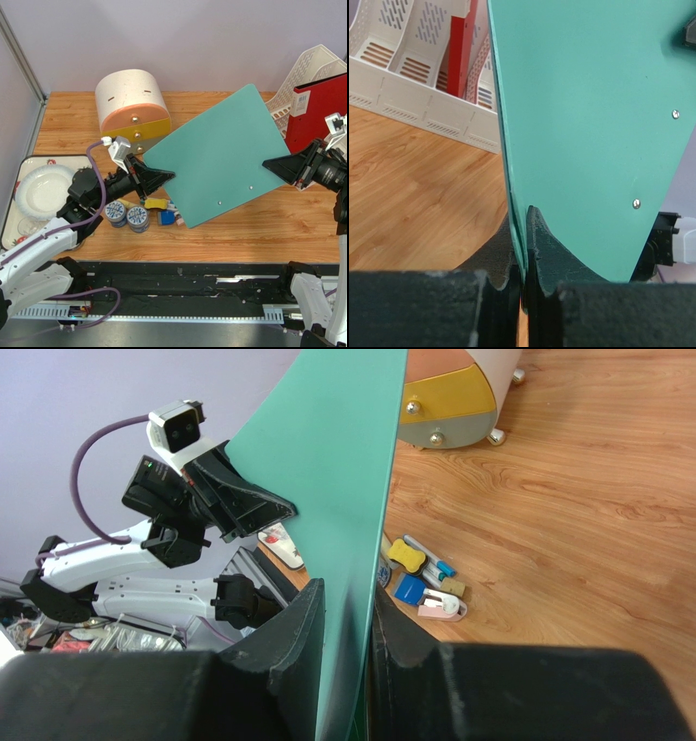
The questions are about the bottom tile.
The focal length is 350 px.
Could you figure out which of the spot at pixel (270, 569) and the spot at pixel (494, 574) is farther away? Answer: The spot at pixel (270, 569)
what is distance between the spot at pixel (494, 574) and the spot at pixel (203, 480) Answer: Around 39.5 centimeters
Could you check which is nearer to the camera, the spot at pixel (302, 623) or the spot at pixel (203, 480)? Answer: The spot at pixel (302, 623)
From the camera's viewpoint, is the spot at pixel (275, 565) closer in than the spot at pixel (544, 452)? Answer: No
Compute the depth of the spot at pixel (80, 439) in camera coordinates. Answer: Around 71.0 centimeters
